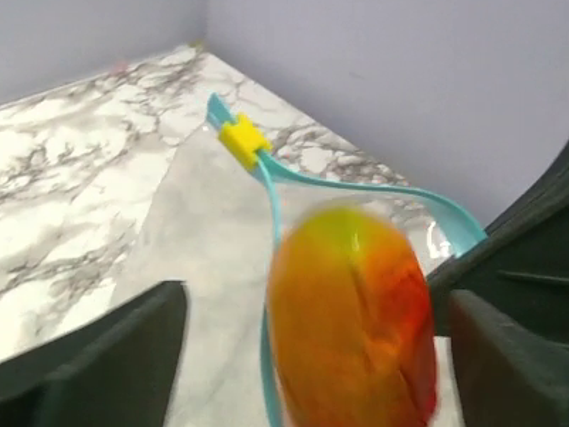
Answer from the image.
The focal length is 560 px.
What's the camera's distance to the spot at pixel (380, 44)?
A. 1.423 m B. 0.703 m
B. 0.703 m
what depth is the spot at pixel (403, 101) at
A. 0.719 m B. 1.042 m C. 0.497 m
A. 0.719 m
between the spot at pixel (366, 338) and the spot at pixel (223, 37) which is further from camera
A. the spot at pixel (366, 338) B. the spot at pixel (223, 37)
B. the spot at pixel (223, 37)
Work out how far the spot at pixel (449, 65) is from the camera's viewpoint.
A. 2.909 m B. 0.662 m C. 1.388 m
B. 0.662 m
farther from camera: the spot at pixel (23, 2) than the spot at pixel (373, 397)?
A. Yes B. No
A. Yes
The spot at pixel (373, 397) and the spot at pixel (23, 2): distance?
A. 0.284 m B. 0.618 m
B. 0.618 m
